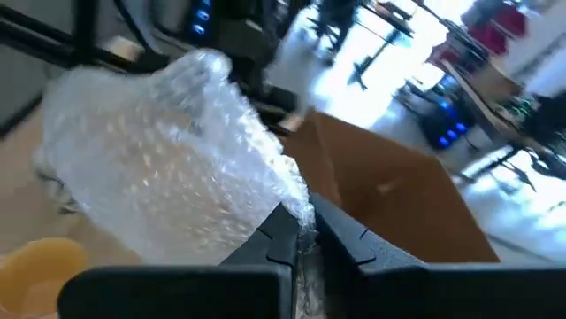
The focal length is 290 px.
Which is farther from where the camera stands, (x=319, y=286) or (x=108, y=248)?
(x=108, y=248)

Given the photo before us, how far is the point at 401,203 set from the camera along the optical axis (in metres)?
0.401

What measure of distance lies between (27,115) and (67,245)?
0.905ft

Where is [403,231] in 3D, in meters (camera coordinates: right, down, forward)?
(0.160, 0.095, 0.382)

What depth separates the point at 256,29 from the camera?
0.296 m

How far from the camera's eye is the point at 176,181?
0.408ft

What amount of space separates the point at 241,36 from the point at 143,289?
293mm

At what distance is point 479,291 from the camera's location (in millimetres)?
36

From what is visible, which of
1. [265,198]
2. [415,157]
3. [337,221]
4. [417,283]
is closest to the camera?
[417,283]

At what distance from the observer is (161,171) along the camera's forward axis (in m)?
0.127

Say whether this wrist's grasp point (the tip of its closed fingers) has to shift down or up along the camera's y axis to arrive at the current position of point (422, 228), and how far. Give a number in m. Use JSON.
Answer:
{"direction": "down", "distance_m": 0.067}

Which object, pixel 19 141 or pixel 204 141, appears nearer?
pixel 204 141

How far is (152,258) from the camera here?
127 mm

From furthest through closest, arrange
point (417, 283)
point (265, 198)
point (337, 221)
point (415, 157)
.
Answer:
1. point (415, 157)
2. point (265, 198)
3. point (337, 221)
4. point (417, 283)

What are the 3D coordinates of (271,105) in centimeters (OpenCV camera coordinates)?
(-1.3, -6.2, 32.8)

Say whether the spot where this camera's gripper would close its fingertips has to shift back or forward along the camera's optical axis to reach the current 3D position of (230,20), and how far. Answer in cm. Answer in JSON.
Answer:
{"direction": "forward", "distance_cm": 18.0}

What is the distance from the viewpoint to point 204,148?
4.89 inches

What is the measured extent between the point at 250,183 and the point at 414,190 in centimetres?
33.9

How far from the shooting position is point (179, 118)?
131 millimetres

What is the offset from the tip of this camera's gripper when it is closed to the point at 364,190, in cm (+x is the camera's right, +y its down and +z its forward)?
(11.0, 2.7, 31.8)

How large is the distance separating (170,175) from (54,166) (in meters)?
0.064

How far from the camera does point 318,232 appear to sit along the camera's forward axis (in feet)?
0.272

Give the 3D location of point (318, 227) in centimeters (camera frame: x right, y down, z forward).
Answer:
(1.0, 1.9, 8.3)

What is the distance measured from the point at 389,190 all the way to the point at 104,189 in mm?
378

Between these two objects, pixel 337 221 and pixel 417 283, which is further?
pixel 337 221

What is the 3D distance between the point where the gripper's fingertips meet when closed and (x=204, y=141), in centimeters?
5.5

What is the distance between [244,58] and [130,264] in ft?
1.113
